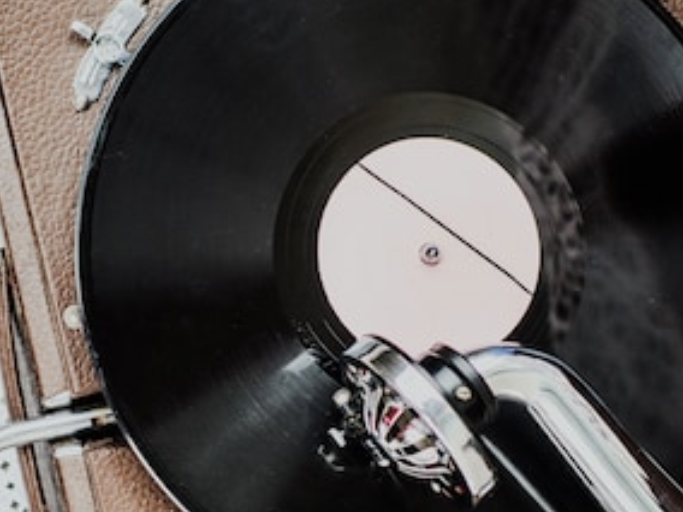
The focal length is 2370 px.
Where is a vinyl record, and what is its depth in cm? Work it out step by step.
Pixel: (412, 234)
Edges: (162, 484), (652, 3)
Size in pixels = sqrt((652 - 162)^2 + (484 - 3)^2) = 687 px
Real size ≈ 25.5 cm
Distance = focal length * real size / size in pixels = 2370 * 25.5 / 687 = 88.0 cm
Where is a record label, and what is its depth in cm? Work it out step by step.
Pixel: (429, 246)
Edges: (323, 212), (537, 284)
Size in pixels = sqrt((537 - 323)^2 + (284 - 212)^2) = 226 px
Real size ≈ 8.6 cm
Distance = focal length * real size / size in pixels = 2370 * 8.6 / 226 = 90.2 cm
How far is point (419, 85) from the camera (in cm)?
88.2
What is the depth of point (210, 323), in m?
0.87
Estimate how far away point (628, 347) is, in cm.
88.1
